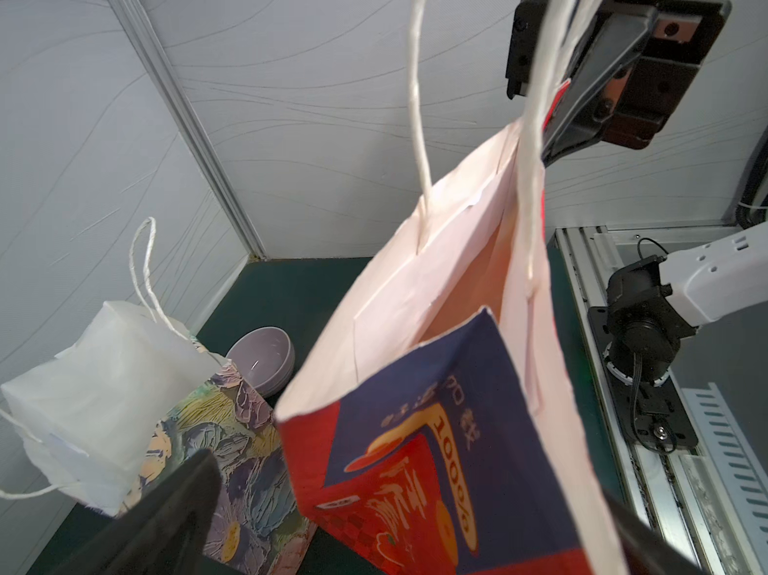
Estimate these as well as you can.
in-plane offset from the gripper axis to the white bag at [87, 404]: 29.3 centimeters left; 16.5 centimeters down
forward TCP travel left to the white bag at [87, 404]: 18.2 centimeters
